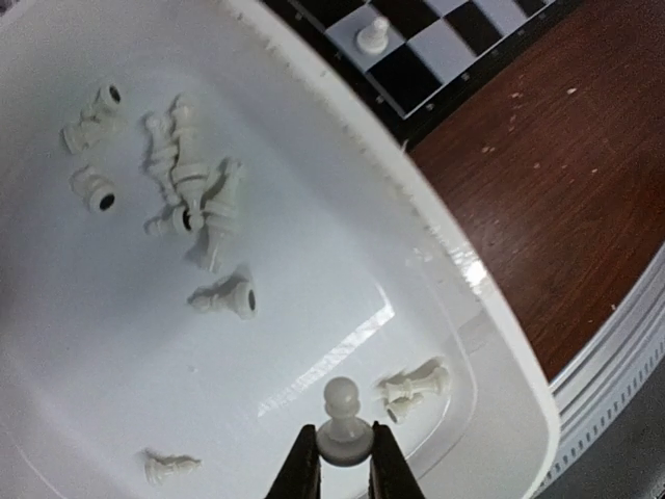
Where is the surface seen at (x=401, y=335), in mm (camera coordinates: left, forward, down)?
(-35, 202, 45)

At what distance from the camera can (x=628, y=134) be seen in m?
0.222

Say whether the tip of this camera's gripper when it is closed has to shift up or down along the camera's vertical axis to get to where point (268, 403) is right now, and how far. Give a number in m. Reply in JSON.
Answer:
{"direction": "down", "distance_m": 0.032}

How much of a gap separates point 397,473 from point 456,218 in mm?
162

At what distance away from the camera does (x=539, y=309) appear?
0.224 metres

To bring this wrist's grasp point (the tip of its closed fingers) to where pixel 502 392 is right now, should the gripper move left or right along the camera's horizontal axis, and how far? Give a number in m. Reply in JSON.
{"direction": "right", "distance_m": 0.087}

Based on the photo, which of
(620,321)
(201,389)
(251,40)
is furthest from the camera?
(620,321)

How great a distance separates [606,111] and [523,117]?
0.331 ft

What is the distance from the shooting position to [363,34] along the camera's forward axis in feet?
0.509

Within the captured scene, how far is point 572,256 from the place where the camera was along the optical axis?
223mm

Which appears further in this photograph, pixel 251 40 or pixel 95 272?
pixel 95 272

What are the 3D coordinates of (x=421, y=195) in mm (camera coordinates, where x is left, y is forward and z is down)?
(-26, 110, -20)

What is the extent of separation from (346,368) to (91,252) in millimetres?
162

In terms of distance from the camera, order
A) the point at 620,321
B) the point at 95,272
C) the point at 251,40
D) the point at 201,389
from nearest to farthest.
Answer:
the point at 251,40 → the point at 95,272 → the point at 201,389 → the point at 620,321

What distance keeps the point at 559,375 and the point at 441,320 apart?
14.3cm

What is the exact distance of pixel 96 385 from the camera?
171mm

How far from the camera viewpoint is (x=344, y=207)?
0.605 feet

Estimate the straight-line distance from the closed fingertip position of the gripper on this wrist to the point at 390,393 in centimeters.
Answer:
11.3

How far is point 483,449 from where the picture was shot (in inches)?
7.40

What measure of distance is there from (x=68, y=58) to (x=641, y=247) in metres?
0.436

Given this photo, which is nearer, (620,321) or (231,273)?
(231,273)

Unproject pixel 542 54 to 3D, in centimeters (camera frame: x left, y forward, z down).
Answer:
(-14.7, 19.7, -15.0)

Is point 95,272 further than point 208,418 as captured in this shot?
No

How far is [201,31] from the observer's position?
5.06 inches

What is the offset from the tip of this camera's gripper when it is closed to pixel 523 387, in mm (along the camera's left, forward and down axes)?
(-82, 46, 6)

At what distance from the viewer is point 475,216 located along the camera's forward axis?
203mm

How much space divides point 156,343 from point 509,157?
24.3cm
